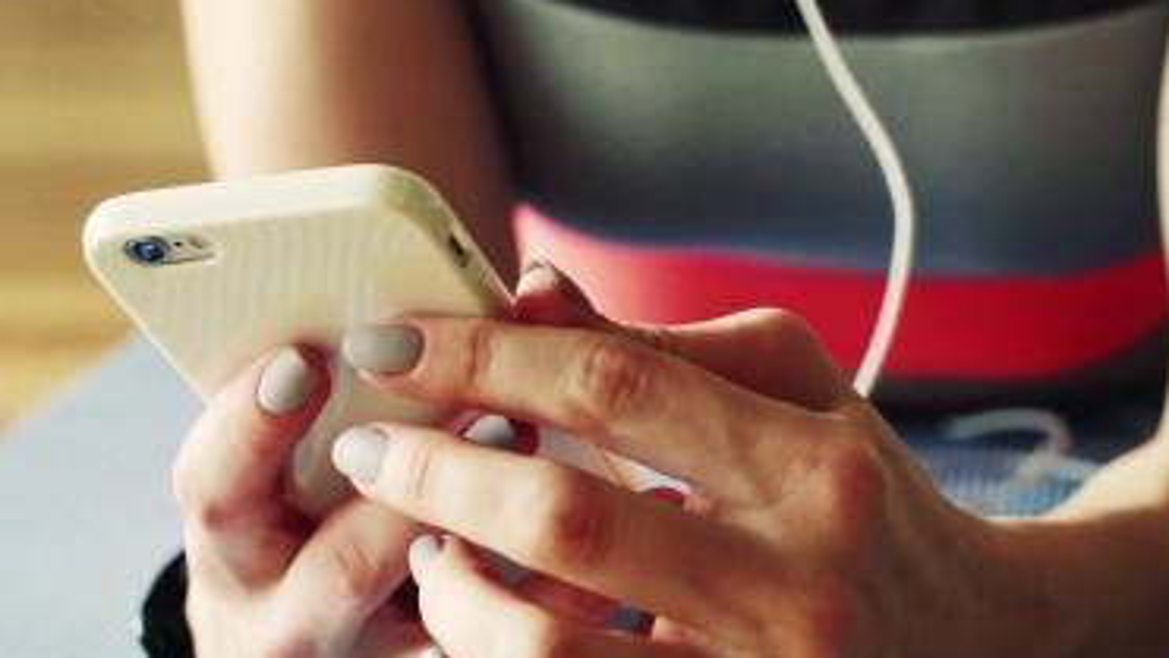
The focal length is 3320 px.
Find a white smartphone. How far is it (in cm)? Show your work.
Location: (291, 284)
Edge pixels: (86, 259), (508, 310)
Size in the image = sqrt((508 - 86)^2 + (310 - 259)^2) = 425 px
True size: about 7.4 cm
Distance = focal length * true size / size in the image = 3320 * 7.4 / 425 = 57.8 cm
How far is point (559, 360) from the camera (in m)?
0.559
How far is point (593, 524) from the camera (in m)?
0.549
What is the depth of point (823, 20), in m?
0.875
